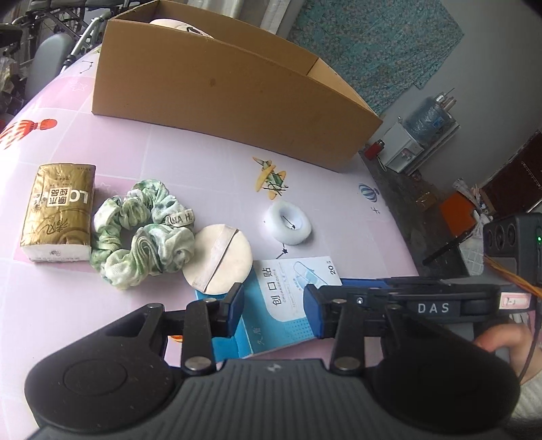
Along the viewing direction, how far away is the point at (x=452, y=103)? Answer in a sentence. In camera coordinates, the point at (x=452, y=103) has a depth of 1540mm.
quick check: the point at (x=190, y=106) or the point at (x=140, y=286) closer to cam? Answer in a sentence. Of the point at (x=190, y=106) and the point at (x=140, y=286), the lower depth value goes to the point at (x=140, y=286).
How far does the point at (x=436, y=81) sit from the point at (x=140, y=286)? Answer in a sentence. A straight line from the point at (x=140, y=286) to the point at (x=436, y=81) would be 2450mm long.
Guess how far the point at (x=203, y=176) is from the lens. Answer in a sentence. Looking through the camera, the point at (x=203, y=176) is about 250mm away.
